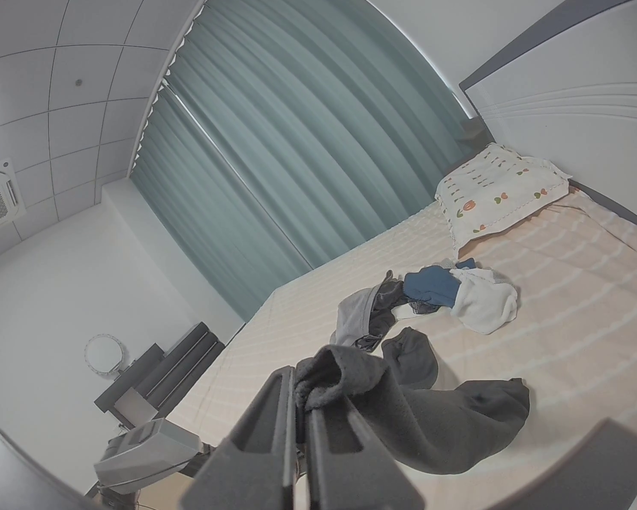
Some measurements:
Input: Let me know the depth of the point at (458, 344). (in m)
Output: 0.432
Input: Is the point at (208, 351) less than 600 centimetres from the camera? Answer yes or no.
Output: Yes
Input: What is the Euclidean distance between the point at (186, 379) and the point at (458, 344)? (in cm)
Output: 284.0
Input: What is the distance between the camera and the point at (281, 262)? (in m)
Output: 2.222
